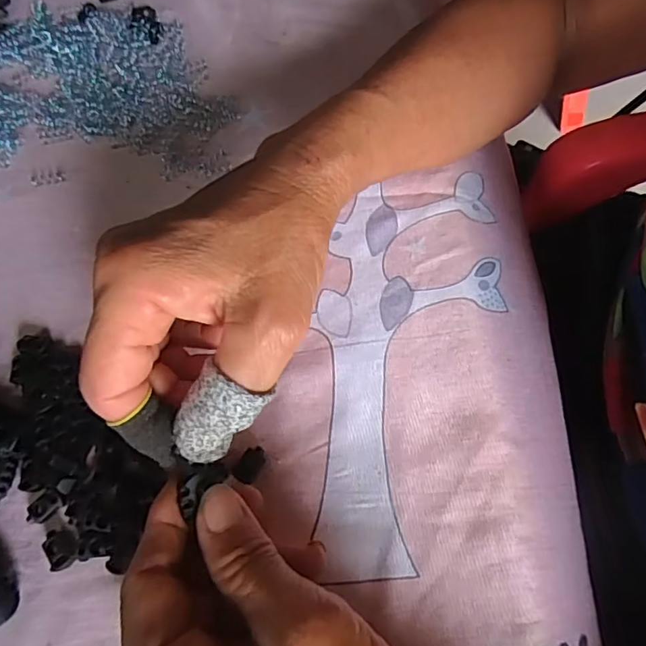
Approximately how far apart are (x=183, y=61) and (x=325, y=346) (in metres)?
0.223

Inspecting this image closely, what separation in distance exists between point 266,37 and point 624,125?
0.236 metres

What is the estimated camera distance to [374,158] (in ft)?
0.754

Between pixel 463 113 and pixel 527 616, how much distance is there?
22.2 centimetres

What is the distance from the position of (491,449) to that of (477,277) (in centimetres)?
8.4

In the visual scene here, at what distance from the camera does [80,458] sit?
0.246m

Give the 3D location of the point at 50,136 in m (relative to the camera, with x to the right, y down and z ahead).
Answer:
(-0.169, -0.117, 0.324)

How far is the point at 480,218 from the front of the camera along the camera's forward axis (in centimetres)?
28.7

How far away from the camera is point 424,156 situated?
0.845 feet

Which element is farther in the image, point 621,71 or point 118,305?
point 621,71

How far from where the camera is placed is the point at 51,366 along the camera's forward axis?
0.264m

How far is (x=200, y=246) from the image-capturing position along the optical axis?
186 mm

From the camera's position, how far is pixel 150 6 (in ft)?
1.191

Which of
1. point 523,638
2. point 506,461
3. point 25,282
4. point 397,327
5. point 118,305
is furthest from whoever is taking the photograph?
point 25,282

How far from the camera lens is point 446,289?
0.265 metres

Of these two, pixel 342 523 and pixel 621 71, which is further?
pixel 621 71

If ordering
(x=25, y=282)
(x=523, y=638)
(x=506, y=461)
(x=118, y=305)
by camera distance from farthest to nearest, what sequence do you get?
(x=25, y=282) > (x=506, y=461) > (x=523, y=638) > (x=118, y=305)

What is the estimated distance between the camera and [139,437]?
202 millimetres

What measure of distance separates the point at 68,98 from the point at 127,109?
0.044 m

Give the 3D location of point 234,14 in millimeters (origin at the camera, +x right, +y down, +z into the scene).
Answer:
(-62, -218, 357)

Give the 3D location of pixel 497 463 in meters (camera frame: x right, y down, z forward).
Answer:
(0.075, 0.058, 0.233)

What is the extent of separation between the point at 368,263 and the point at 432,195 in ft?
0.181

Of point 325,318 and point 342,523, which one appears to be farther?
point 325,318
